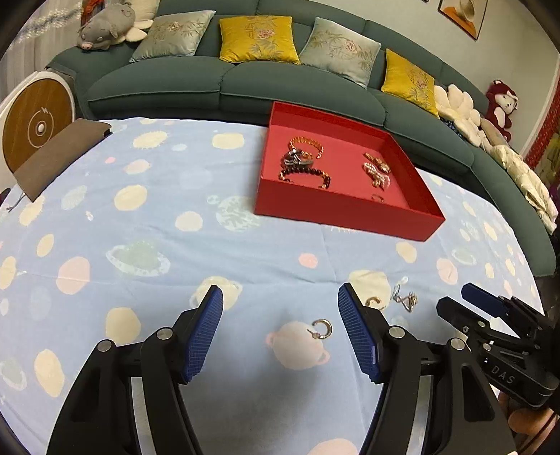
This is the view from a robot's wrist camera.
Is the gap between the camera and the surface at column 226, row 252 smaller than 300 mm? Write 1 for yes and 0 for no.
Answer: 1
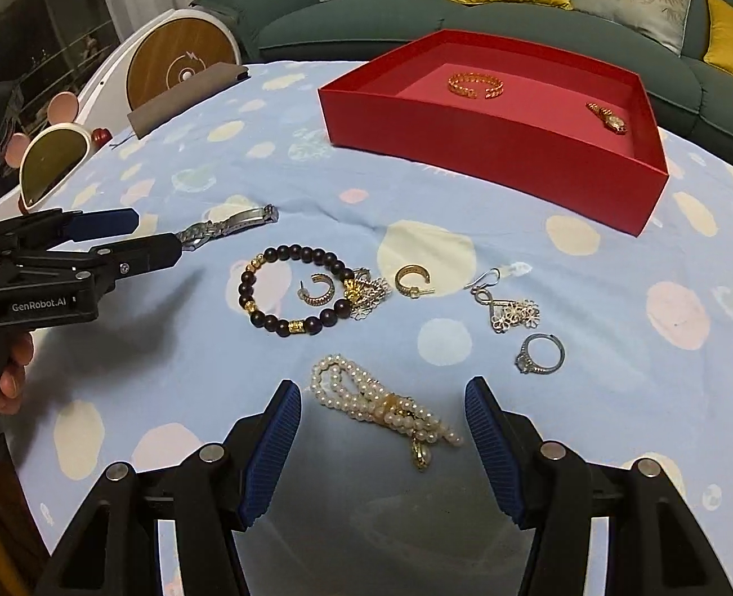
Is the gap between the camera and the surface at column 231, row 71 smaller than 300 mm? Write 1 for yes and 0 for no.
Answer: 0
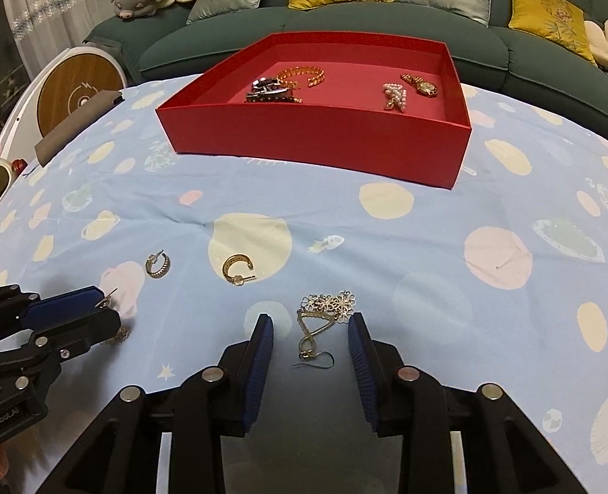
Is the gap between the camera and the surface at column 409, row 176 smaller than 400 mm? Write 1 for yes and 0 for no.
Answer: 1
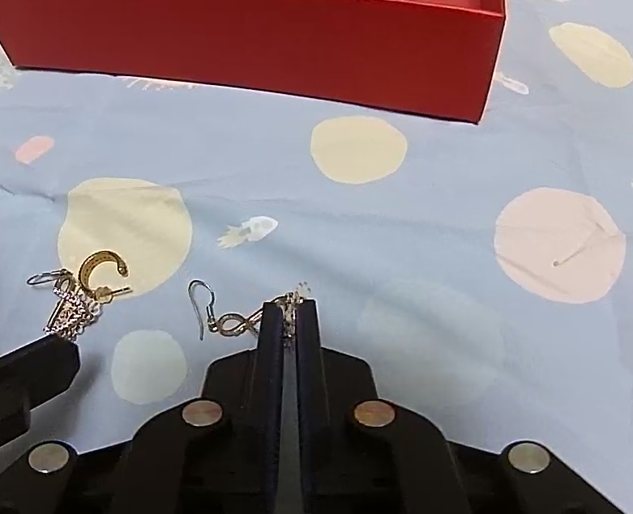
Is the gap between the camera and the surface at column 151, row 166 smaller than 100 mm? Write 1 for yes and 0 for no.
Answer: 0
